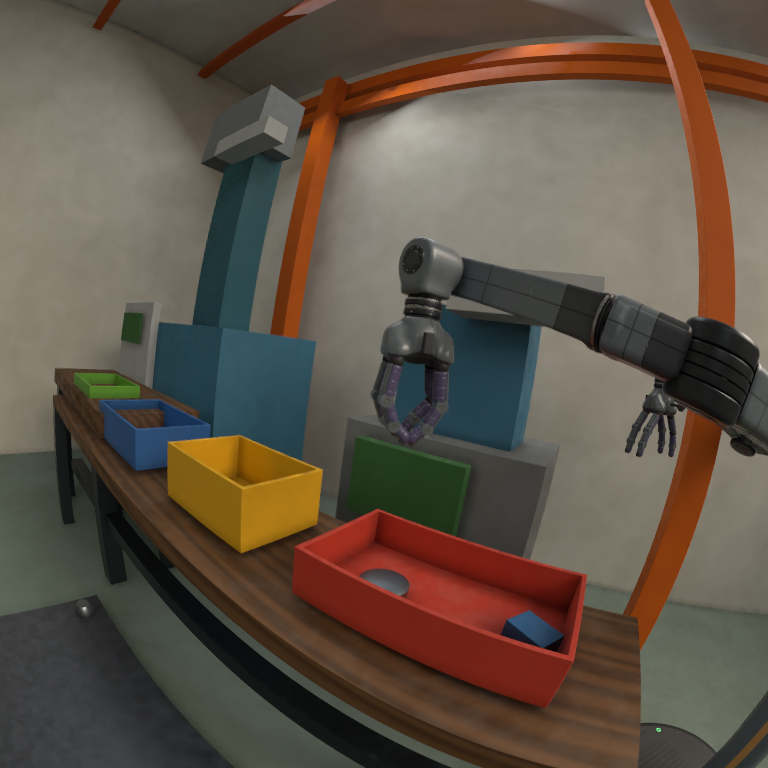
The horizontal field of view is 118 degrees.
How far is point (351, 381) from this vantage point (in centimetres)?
312.7

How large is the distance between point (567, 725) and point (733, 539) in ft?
7.886

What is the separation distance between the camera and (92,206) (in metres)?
2.570

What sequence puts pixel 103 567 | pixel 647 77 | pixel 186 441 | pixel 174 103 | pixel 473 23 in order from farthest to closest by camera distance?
pixel 174 103
pixel 473 23
pixel 647 77
pixel 103 567
pixel 186 441

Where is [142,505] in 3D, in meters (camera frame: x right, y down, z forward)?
(-0.652, 0.328, 0.829)

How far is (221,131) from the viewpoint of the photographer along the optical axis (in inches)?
91.23

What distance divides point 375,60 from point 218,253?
285.9cm

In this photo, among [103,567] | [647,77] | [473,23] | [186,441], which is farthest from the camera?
[473,23]

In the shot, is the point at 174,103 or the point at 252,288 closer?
the point at 252,288

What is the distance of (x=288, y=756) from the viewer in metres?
0.769

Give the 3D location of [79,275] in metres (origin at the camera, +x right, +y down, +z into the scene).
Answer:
(-2.918, -1.040, 2.648)

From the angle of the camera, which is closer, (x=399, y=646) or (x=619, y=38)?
(x=399, y=646)

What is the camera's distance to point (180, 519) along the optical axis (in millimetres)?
820

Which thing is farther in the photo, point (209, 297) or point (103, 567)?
point (209, 297)

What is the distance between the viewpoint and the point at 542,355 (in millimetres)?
2315

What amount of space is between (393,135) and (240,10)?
2156 millimetres

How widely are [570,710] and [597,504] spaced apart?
6.782 feet

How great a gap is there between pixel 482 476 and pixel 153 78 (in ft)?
15.872

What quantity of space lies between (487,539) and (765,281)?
243.6cm

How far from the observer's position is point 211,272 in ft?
8.054

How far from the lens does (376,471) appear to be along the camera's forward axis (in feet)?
4.466

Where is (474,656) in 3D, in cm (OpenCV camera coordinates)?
(13.3, 40.1, 43.8)

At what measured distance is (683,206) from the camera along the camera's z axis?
1.737 metres
